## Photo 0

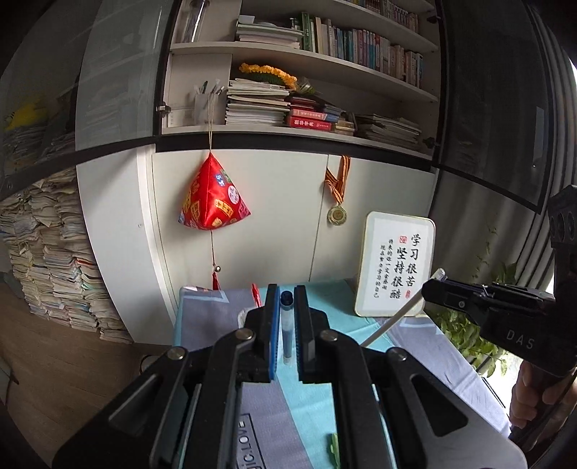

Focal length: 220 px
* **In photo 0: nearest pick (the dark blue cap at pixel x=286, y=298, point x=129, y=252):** dark blue cap at pixel x=286, y=298
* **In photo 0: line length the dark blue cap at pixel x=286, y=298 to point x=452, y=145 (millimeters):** 958
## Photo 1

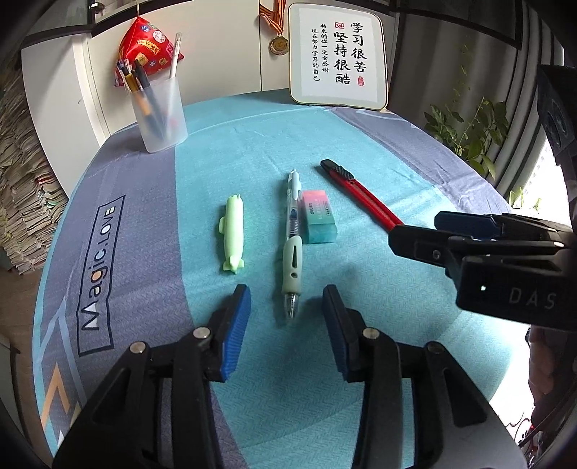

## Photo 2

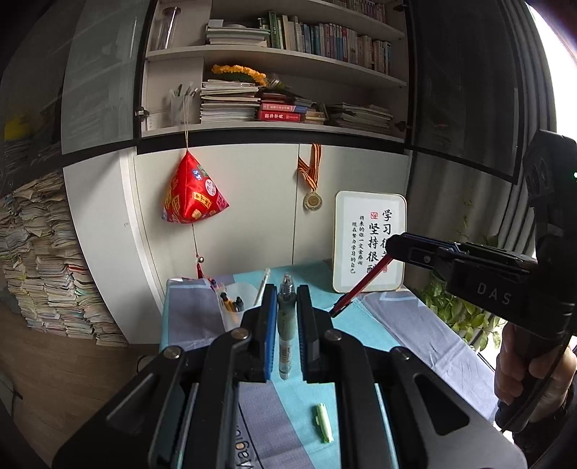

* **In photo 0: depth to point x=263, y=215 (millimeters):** 668
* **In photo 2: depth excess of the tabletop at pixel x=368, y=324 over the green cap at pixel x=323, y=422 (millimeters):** 187
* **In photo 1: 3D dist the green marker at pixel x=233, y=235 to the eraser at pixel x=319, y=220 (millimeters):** 59
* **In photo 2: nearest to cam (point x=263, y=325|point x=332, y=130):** point x=263, y=325
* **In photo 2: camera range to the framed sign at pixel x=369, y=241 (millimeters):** 499
